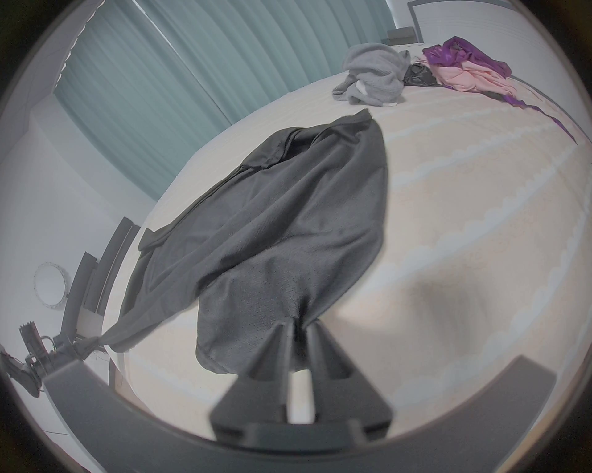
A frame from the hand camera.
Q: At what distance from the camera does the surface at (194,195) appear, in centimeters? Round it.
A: About 37 centimeters.
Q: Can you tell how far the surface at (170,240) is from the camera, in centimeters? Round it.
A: About 28 centimeters.
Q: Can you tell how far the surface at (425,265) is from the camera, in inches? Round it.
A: About 3 inches.
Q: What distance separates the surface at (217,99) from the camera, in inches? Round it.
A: About 40 inches.
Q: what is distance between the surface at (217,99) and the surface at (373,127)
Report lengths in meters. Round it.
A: About 1.56 meters.
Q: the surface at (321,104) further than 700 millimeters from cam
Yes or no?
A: No.
